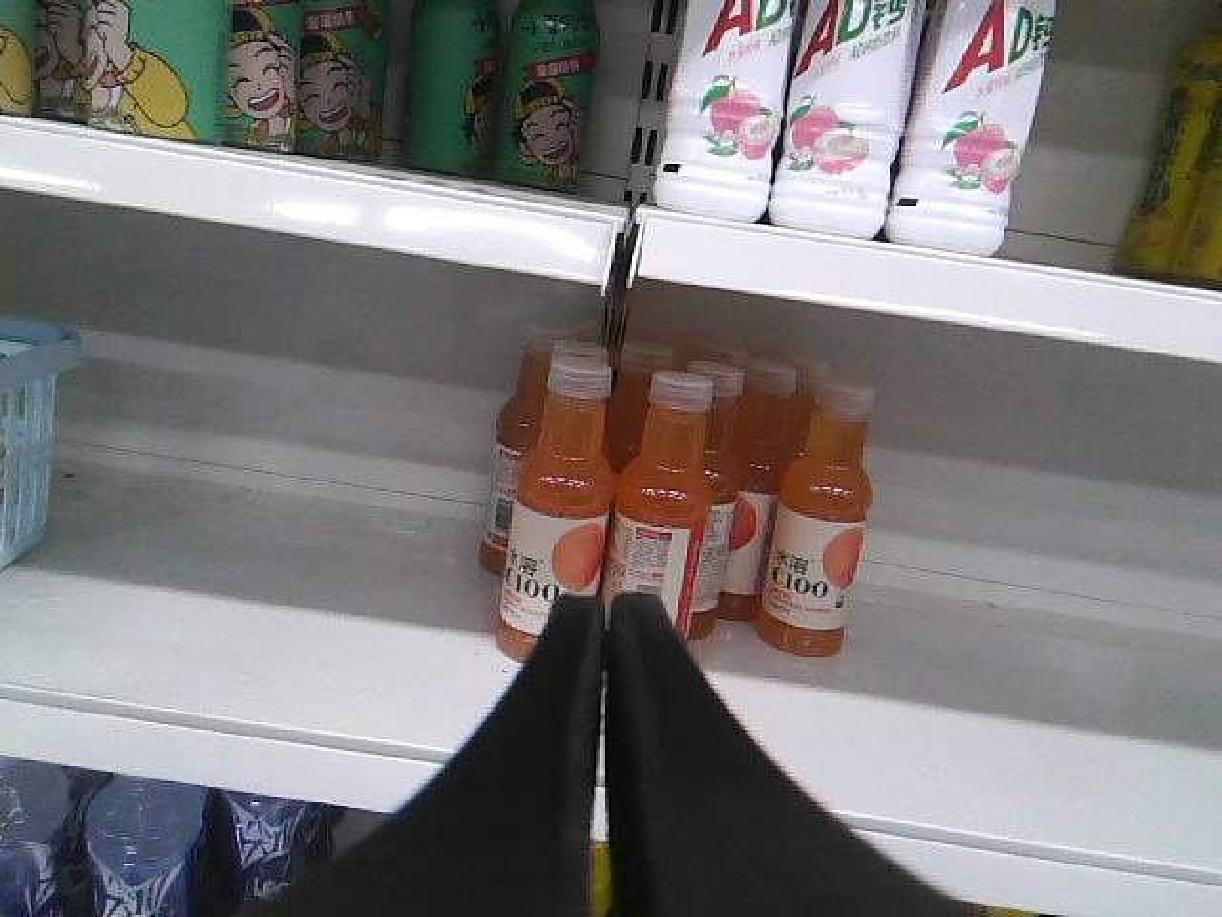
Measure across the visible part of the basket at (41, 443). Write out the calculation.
Actual size ≈ 14.7 cm
Edges: (41, 323), (41, 537)
Size in pixels = 537 - 323 = 214 px
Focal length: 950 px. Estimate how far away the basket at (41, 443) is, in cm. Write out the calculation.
Distance = focal length × actual size / size in pixels = 950 × 14.7 / 214 = 65.3 cm
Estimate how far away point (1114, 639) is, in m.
0.798
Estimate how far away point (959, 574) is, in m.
0.834
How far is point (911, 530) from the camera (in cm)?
83.0
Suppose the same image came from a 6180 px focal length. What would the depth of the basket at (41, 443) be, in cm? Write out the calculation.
Distance = focal length × actual size / size in pixels = 6180 × 14.7 / 214 = 424.5 cm
